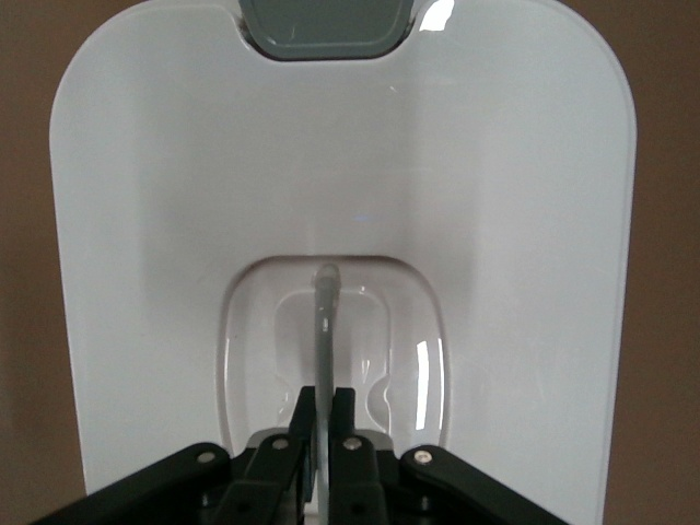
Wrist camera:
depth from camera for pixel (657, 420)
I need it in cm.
36.0 cm
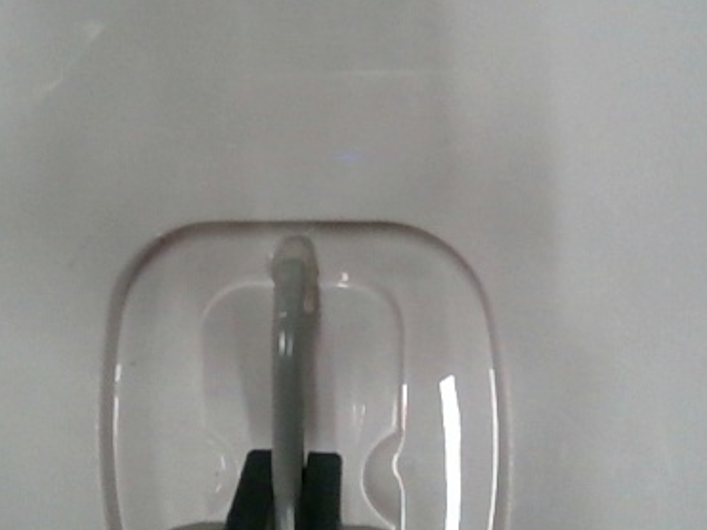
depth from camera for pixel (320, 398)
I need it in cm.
17.3 cm
